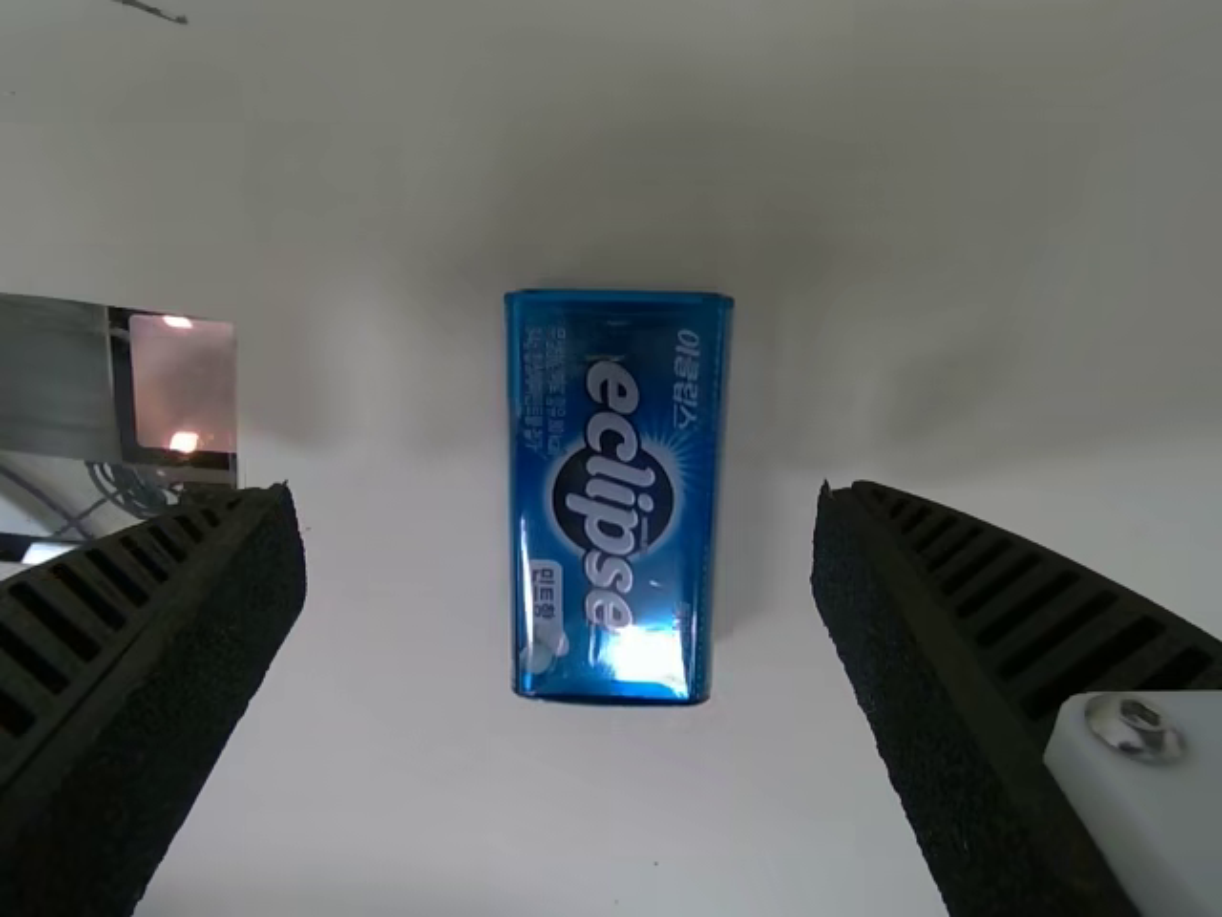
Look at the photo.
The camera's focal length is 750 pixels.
> How broad is the blue-and-white pack in mm? Reply in plain English.
The breadth of the blue-and-white pack is about 37 millimeters.
> longest dimension the blue-and-white pack
Report lengths in mm. Reply in plain English.
Lengthwise, the blue-and-white pack comes in at around 75 millimeters.
> From the camera, how far is the blue-and-white pack in mm? Reply in plain English.
The z-distance from the camera to the blue-and-white pack is 130 millimeters.
